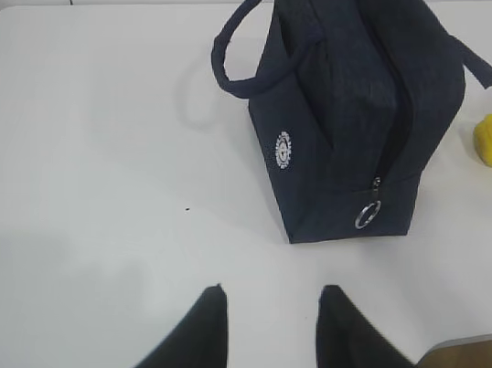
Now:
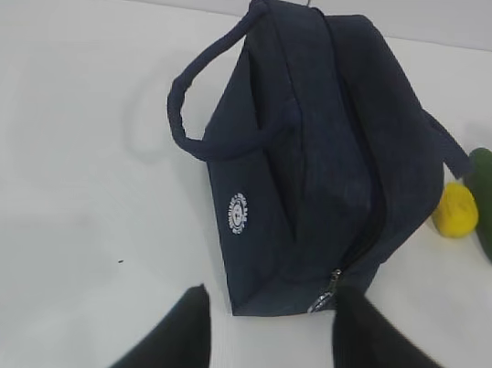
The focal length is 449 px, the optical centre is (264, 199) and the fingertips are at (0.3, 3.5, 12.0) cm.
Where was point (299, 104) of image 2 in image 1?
[321, 23]
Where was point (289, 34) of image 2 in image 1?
out of view
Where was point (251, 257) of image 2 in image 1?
[298, 183]
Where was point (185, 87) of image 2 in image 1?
[225, 44]
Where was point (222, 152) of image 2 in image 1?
[260, 87]
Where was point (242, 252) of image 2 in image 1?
[291, 183]
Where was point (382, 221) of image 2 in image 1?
[410, 117]
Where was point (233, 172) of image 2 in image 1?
[274, 110]
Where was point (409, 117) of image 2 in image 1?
[426, 28]
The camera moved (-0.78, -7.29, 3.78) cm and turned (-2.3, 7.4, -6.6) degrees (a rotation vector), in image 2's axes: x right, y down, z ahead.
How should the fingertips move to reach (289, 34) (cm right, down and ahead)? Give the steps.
Match in image 1: out of view, so can't triangulate
Depth by eye: about 32.2 cm
Right of the camera = (x - centre x) * depth / focal length = (289 - 264) * 32.2 / 449 = 1.8 cm
Down from the camera = (y - centre y) * depth / focal length = (34 - 199) * 32.2 / 449 = -11.8 cm
Offset = (right, down, depth) - fingertips = (1.8, -11.8, 32.2) - (0.3, 3.5, 12.0) = (1.5, -15.3, 20.2) cm
Would the fingertips close on that exact spot? no
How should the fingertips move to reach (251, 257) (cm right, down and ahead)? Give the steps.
Match in image 1: (298, 183)
Lens distortion: small
Without the rotation = (298, 183) rotated by (2.3, -7.4, 6.6) degrees = (243, 166)
Shift in y = 166 - 257 = -91 px
Pixels from centre = 166 - 199 = -33 px
Depth = (focal length * move down - pixels from centre * move ahead) / shift = (449 * (-7.29) - (-33) * 3.78) / (-91) = (-3273.21 - (-124.74)) / (-91) = -3148.47 / (-91) = 34.6 cm
Right of the camera = (x - centre x) * depth / focal length = (251 - 264) * 34.6 / 449 = -1.0 cm
Down from the camera = (y - centre y) * depth / focal length = (257 - 199) * 34.6 / 449 = 4.5 cm
Offset = (right, down, depth) - fingertips = (-1.0, 4.5, 34.6) - (0.3, 3.5, 12.0) = (-1.3, 1.0, 22.6) cm
Would the fingertips close on that exact spot? no
